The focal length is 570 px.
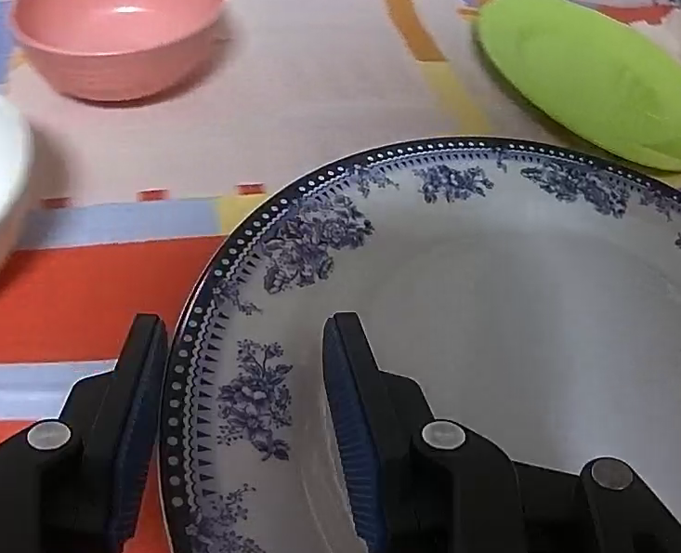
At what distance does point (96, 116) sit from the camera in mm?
288

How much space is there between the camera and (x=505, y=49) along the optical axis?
382mm

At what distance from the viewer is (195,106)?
1.008ft

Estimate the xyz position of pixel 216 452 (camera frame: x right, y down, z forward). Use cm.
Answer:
(-2.4, 3.6, 11.0)

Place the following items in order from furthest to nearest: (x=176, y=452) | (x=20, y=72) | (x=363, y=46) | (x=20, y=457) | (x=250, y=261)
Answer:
1. (x=363, y=46)
2. (x=20, y=72)
3. (x=250, y=261)
4. (x=176, y=452)
5. (x=20, y=457)

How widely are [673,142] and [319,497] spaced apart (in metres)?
0.379

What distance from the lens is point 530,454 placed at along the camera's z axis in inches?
5.39

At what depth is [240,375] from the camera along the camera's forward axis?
0.121 m

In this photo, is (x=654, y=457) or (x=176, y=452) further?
(x=654, y=457)

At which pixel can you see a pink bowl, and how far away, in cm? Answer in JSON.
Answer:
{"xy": [119, 26], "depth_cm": 31.9}

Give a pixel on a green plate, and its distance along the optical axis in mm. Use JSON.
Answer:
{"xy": [596, 75], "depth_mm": 405}

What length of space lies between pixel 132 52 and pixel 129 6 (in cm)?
10.5

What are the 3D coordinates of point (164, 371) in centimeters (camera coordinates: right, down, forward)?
(-3.6, 2.1, 11.5)

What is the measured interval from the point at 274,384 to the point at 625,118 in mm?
368

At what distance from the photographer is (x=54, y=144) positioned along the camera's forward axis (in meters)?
0.272

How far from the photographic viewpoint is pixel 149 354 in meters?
0.105

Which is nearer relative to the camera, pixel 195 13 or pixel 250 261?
pixel 250 261

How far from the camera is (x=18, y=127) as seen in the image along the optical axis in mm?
204

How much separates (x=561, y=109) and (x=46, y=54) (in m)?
0.324

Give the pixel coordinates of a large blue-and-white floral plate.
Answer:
[531, 296]
